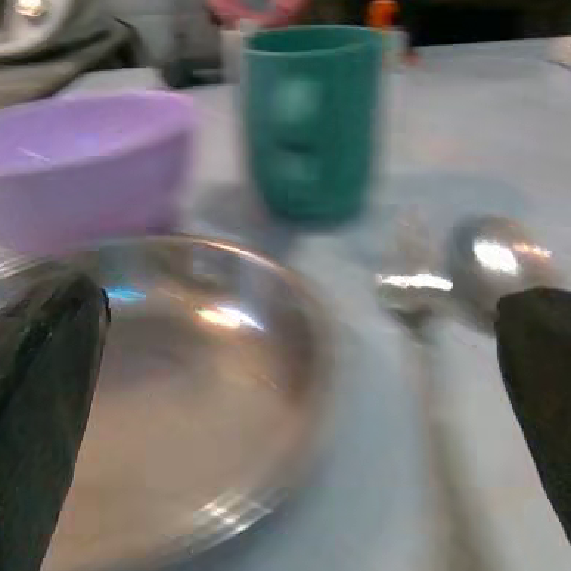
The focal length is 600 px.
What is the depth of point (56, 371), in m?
0.077
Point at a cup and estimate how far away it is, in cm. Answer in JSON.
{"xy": [310, 118], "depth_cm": 28.8}
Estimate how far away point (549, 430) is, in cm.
8.3
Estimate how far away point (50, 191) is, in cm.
25.0
